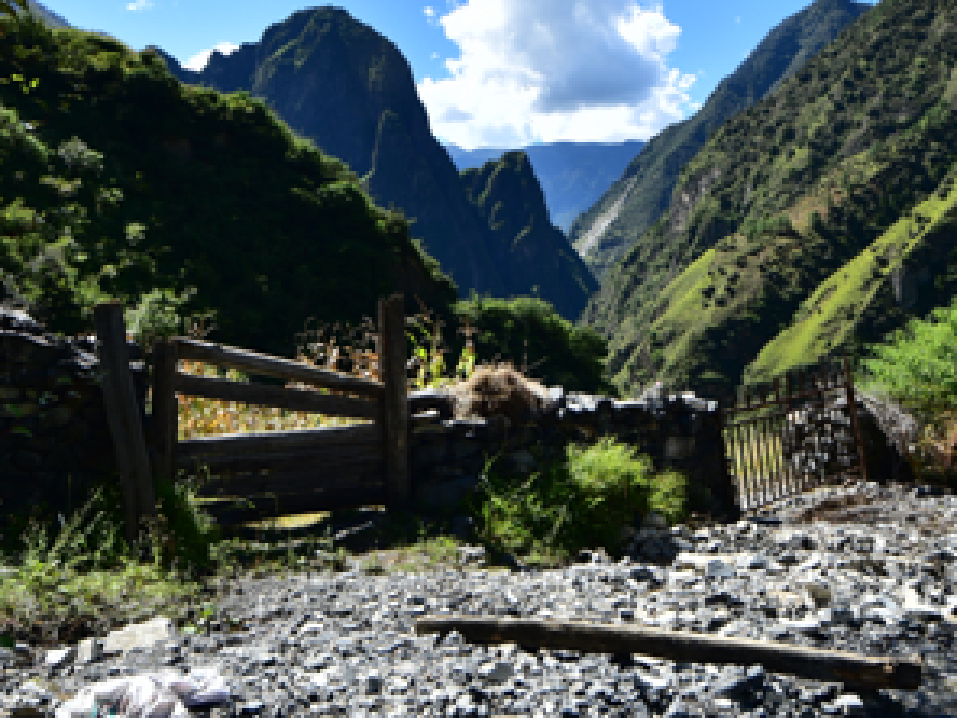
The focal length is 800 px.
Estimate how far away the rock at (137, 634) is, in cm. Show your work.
Opposite edges: (102, 645), (172, 627)
True size ≈ 39.7 cm
Size in pixels = sqrt((172 - 102)^2 + (645 - 627)^2) = 72 px
Depth = focal length * true size / size in pixels = 800 * 39.7 / 72 = 441.1 cm
